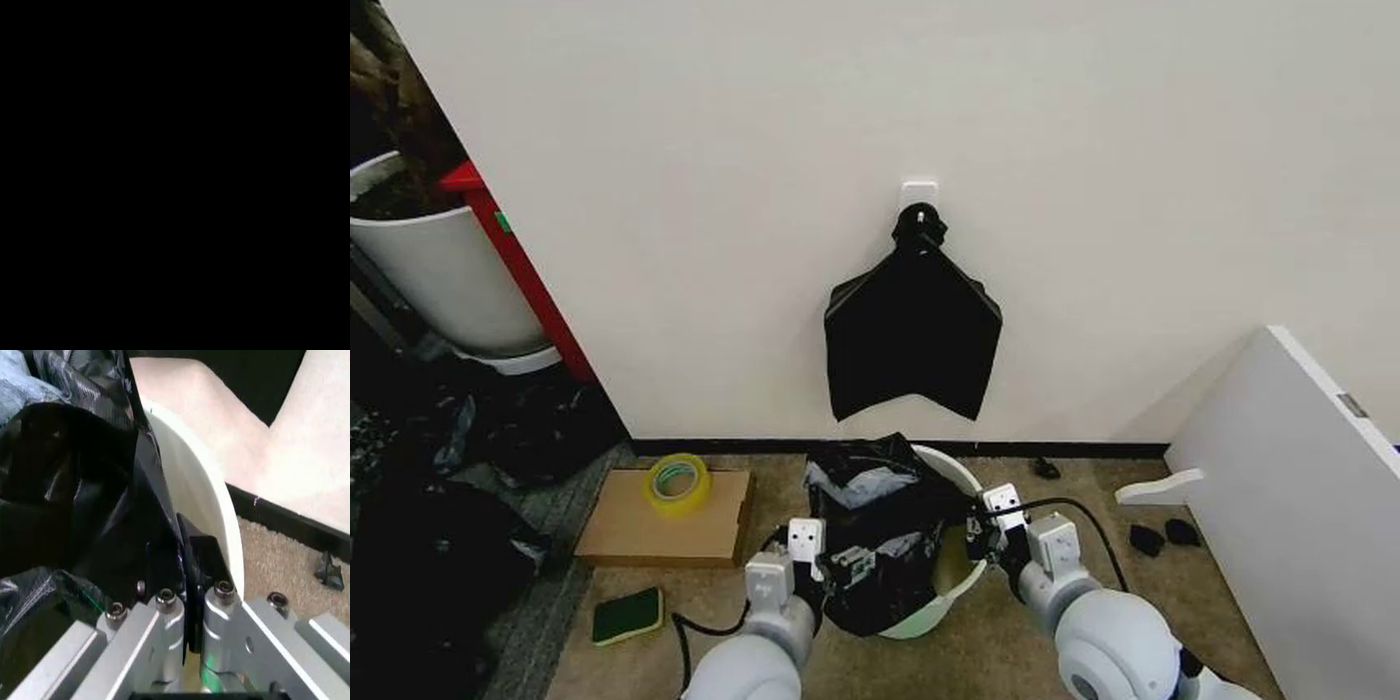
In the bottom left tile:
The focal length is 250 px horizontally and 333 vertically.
Query: Roughly how far is pixel (335, 382) from the white wall seen at (342, 436) in the actual scene?
Result: Approximately 2.6 inches
Query: What's the depth of pixel (325, 536) in this frame?
Result: Approximately 19.4 inches
Query: Need to know the nearer one: pixel (335, 382) or pixel (324, 643).
Result: Pixel (324, 643)
Query: Distance of pixel (292, 662) from the lens?
Result: Approximately 2.5 inches
